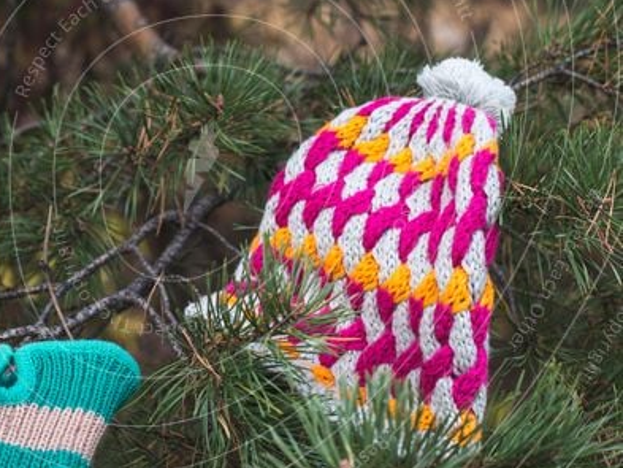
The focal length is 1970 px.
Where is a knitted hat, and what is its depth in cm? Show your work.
Location: (398, 243)
Endpoints: (420, 427), (427, 69)
Span in the image = √((427 − 420)² + (427 − 69)²) = 358 px
Physical span ≈ 23.5 cm
Depth = focal length × physical span / span in the image = 1970 × 23.5 / 358 = 129.3 cm
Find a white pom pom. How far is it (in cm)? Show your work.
Location: (470, 88)
Endpoints: (424, 69), (512, 107)
Span in the image = √((512 − 424)² + (107 − 69)²) = 96 px
Physical span ≈ 6.7 cm
Depth = focal length × physical span / span in the image = 1970 × 6.7 / 96 = 137.5 cm
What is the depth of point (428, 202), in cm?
129.2
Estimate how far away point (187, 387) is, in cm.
125.5
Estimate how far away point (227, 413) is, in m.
1.258
